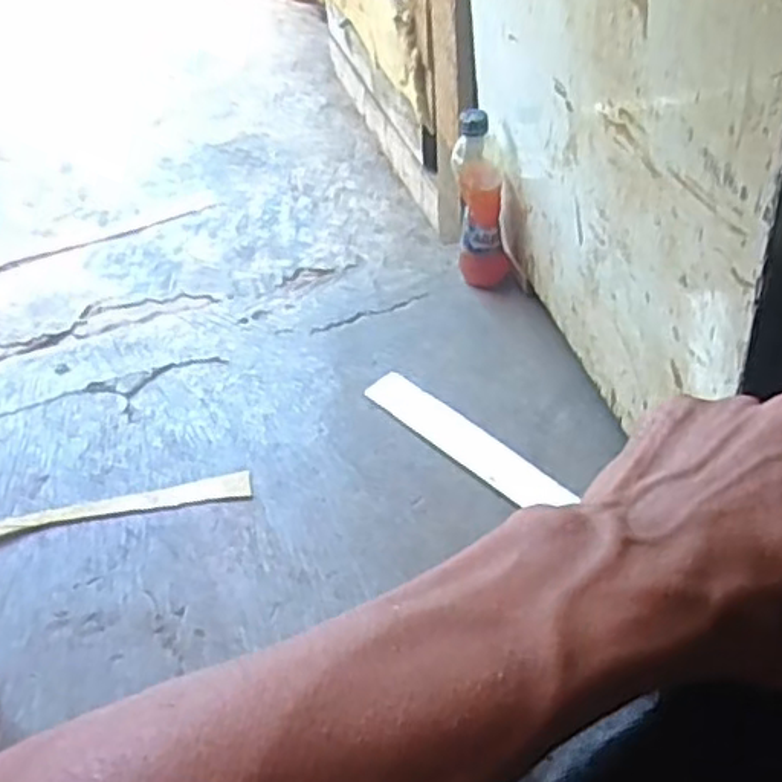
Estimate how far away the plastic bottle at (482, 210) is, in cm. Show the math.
Edges: (469, 107), (488, 290)
Physical span ≈ 22.6 cm
Span in pixels = √((488 - 469)² + (290 - 107)²) = 184 px
Focal length ≈ 880 px
Depth = focal length × physical span / span in pixels = 880 × 22.6 / 184 = 108.1 cm
